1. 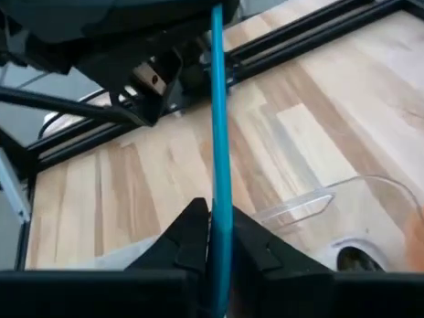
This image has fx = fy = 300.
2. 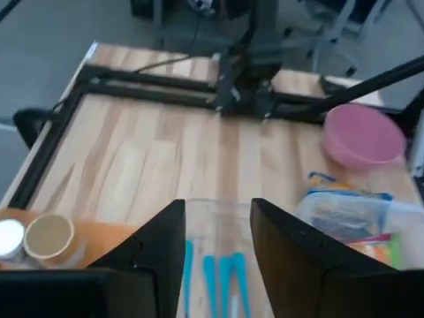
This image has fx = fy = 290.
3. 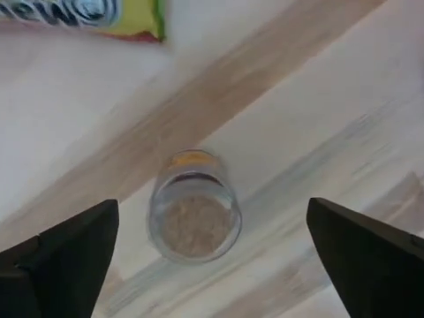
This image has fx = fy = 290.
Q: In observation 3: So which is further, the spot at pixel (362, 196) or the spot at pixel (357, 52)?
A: the spot at pixel (362, 196)
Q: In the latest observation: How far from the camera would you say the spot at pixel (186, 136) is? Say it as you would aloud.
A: sixteen centimetres
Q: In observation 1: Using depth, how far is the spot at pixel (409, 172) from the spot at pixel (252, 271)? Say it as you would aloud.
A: thirty-eight centimetres
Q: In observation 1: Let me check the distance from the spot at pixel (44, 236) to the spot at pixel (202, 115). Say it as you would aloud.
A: thirty-four centimetres
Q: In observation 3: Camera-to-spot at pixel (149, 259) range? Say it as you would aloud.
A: eighteen centimetres
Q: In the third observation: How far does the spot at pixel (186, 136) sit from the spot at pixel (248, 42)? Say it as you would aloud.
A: six centimetres
